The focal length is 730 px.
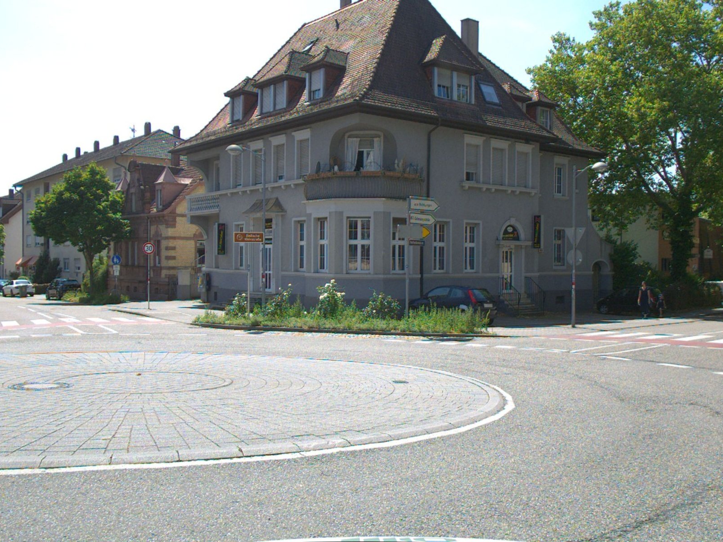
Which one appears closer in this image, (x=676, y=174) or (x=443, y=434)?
(x=443, y=434)

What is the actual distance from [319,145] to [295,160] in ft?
6.48

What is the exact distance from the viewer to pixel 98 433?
21.0 feet

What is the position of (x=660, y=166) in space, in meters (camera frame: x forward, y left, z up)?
(48.16, -19.74, 6.55)

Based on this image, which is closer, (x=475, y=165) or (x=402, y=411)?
(x=402, y=411)

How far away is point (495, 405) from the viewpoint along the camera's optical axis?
870 cm

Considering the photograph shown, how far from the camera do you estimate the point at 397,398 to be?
9018 mm

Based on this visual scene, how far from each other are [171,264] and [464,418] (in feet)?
140

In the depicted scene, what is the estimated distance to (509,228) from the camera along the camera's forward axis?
35545 millimetres

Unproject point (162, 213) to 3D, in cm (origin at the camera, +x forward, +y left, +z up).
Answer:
(4761, 1297, 357)

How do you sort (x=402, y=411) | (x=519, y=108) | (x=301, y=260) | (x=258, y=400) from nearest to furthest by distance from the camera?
(x=402, y=411) < (x=258, y=400) < (x=301, y=260) < (x=519, y=108)

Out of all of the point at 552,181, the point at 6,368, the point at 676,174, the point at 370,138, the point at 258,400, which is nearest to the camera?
the point at 258,400

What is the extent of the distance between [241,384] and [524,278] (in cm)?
2763

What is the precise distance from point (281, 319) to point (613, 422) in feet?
51.1

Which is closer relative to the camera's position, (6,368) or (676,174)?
(6,368)

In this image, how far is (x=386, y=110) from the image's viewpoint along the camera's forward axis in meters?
29.5

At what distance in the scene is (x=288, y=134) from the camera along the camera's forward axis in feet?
110

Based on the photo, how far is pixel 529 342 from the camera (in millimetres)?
19048

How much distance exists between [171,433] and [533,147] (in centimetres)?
3259

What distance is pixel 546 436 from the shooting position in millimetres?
6983

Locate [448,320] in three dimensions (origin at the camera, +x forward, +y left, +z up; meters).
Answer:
(21.92, -2.60, -1.43)

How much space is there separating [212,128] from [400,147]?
15112 mm

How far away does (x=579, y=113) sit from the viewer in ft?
159
